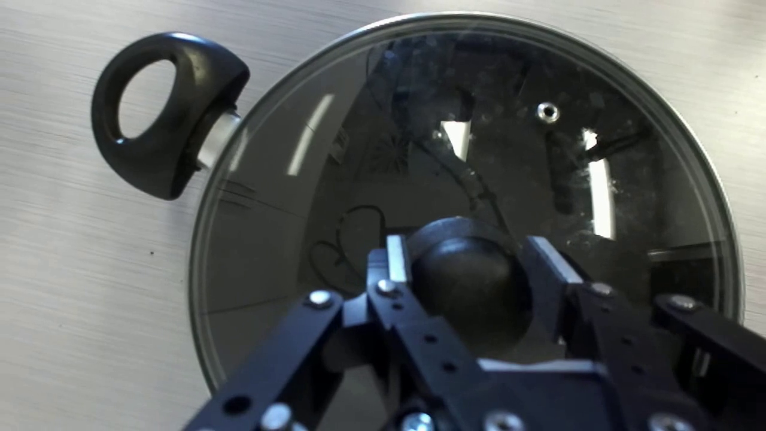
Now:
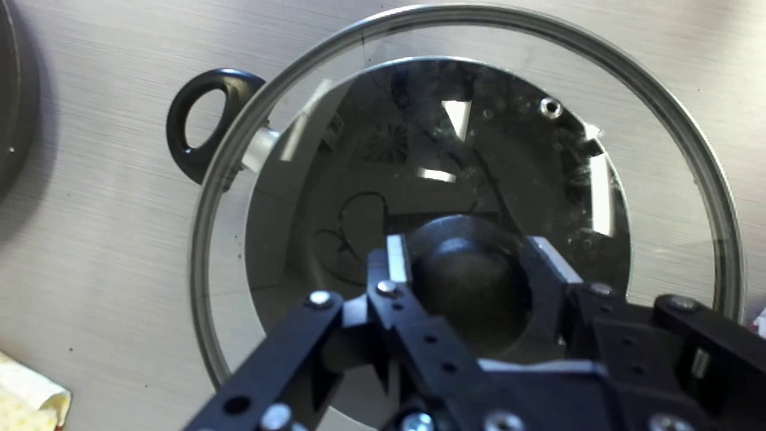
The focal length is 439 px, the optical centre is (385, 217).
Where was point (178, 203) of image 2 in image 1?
[126, 229]
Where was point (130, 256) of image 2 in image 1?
[64, 297]
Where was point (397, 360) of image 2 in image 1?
on the gripper
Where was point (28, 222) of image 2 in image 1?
out of view
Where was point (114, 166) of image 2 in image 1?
[45, 184]
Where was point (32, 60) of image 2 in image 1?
out of view
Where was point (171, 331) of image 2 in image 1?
[116, 394]
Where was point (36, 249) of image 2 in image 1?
out of view
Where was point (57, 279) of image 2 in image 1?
out of view
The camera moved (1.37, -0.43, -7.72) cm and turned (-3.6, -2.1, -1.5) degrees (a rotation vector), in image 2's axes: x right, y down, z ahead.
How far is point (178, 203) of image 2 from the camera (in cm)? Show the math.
Same point in image 1: (126, 229)
Lens distortion: small
Corrected for the turn = (126, 229) rotated by (3.6, 2.1, 1.5) degrees = (147, 195)
Disparity in x = 147 - 178 = -31 px
Pixels from centre = 147 - 385 = -238 px
Depth = (focal length * move right - pixels from centre * move ahead) / disparity = (439 * 1.37 - (-238) * (-7.72)) / (-31) = (601.43 - 1837.36) / (-31) = -1235.93 / (-31) = 39.9 cm
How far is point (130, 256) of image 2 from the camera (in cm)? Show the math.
Same point in image 1: (64, 297)
Lens distortion: small
Corrected for the turn = (64, 297) rotated by (3.6, 2.1, 1.5) degrees = (89, 259)
Disparity in x = 89 - 130 = -41 px
Pixels from centre = 89 - 385 = -296 px
Depth = (focal length * move right - pixels from centre * move ahead) / disparity = (439 * 1.37 - (-296) * (-7.72)) / (-41) = (601.43 - 2285.12) / (-41) = -1683.69 / (-41) = 41.1 cm
